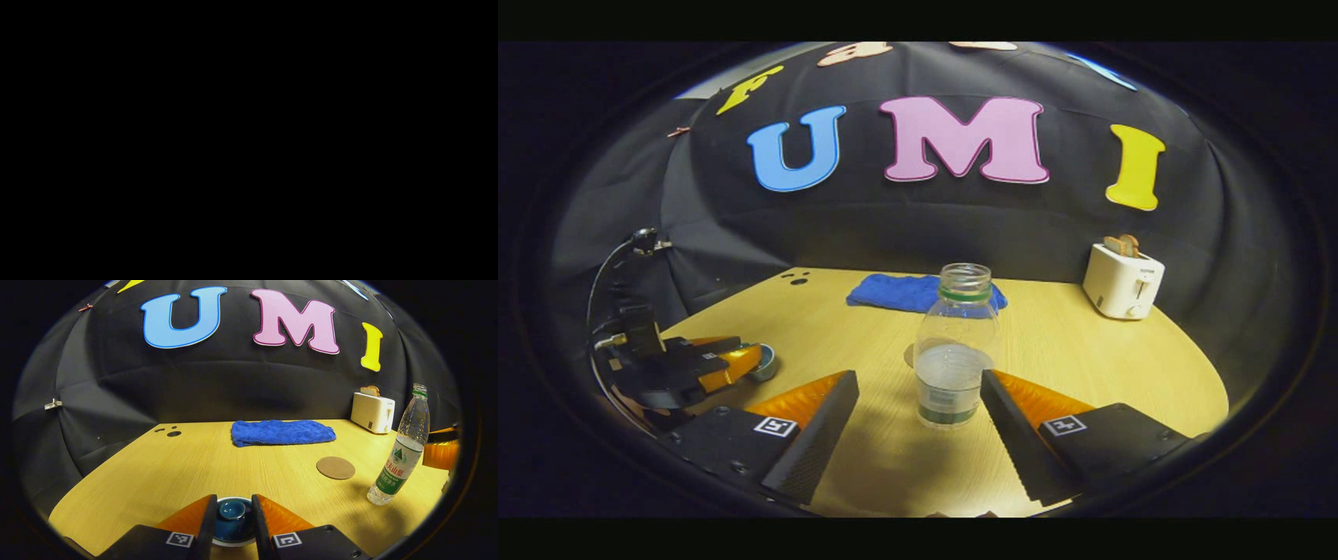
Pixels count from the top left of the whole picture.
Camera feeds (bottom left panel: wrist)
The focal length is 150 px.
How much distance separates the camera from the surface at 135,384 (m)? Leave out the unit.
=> 0.458
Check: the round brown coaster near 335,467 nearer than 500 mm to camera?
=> yes
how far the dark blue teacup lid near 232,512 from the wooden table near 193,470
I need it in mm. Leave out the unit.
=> 212
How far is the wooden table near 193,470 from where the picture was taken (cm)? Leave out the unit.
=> 29.1
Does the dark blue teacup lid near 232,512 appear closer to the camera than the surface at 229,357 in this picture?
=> yes
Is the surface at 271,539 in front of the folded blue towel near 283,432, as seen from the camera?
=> yes
